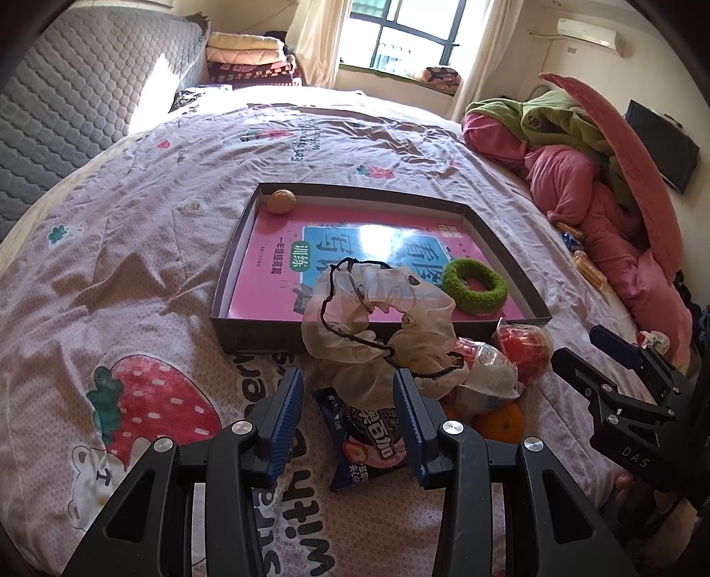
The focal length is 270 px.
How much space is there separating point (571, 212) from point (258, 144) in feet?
2.447

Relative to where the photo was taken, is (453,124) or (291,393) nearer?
(291,393)

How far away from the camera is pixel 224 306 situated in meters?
0.194

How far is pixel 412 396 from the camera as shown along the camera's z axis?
93mm

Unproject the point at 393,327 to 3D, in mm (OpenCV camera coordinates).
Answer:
(29, 15, 182)

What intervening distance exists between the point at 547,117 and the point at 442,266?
821 millimetres

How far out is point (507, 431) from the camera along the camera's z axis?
15.9 cm

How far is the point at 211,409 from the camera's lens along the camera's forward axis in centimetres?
14.9

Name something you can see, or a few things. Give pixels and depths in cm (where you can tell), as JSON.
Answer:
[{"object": "sheer scrunchie", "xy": [377, 324]}, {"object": "box tray", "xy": [249, 331], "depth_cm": 17.5}, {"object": "cookie packet", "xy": [368, 440], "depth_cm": 14.6}]

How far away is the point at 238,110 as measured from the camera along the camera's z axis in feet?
2.077

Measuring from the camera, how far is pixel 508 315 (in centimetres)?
25.2

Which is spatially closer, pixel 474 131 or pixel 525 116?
pixel 525 116

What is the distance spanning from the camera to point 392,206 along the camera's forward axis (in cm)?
35.9

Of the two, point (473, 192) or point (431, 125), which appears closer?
point (473, 192)

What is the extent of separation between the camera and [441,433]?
72 mm

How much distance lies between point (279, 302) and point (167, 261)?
0.137 m

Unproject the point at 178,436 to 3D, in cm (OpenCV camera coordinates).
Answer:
(-10.7, 8.2, 13.1)

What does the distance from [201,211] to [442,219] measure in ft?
1.076
